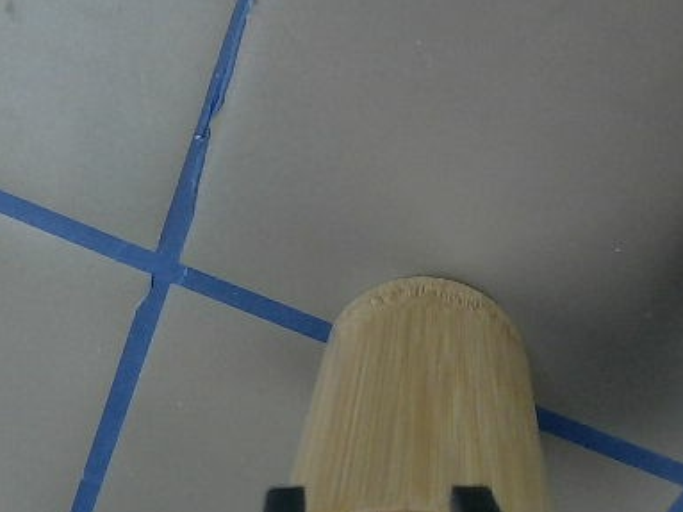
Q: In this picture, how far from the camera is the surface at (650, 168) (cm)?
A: 29.1 cm
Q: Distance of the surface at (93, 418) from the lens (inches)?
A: 14.6 in
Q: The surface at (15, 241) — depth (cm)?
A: 33.5 cm
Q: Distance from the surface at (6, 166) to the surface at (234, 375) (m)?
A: 0.125 m
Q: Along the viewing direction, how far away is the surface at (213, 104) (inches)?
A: 11.8 in
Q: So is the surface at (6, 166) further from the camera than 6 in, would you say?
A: yes
